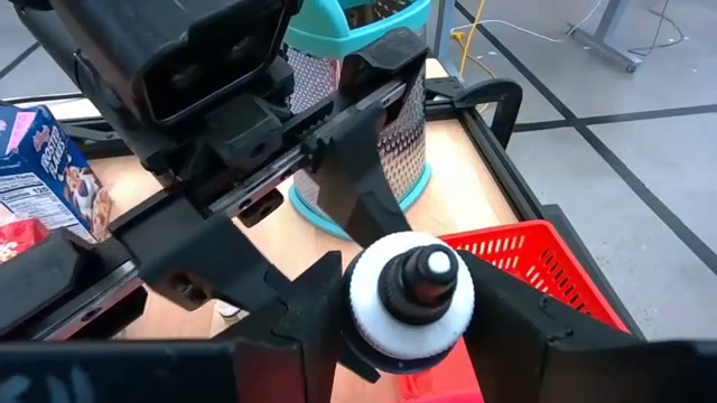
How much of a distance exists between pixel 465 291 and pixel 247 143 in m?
0.08

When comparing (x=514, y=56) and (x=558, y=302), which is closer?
(x=558, y=302)

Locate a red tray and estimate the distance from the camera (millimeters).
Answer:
(527, 269), 304 millimeters

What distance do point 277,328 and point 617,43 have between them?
9.985 feet

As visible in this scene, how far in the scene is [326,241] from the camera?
0.35 m

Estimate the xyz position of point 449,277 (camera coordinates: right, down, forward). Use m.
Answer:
(0.016, 0.013, 0.064)

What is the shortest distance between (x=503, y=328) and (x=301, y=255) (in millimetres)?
283

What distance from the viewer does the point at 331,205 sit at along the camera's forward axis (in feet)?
0.55

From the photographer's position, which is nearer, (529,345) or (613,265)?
(529,345)

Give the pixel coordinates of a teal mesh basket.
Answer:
(407, 148)

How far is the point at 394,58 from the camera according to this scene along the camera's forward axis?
5.76 inches

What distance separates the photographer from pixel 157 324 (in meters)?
0.30

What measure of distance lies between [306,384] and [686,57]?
3139 mm

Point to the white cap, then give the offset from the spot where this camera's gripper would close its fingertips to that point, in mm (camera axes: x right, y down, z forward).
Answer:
(374, 316), offset (-8, 5, -34)

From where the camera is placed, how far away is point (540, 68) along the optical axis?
223.0cm

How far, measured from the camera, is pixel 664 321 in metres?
1.12

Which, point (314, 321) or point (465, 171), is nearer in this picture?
point (314, 321)

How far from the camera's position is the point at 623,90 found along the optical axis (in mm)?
2032

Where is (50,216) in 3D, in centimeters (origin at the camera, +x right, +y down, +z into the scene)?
(-27.3, 1.2, 31.7)

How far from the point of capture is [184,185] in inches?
4.72
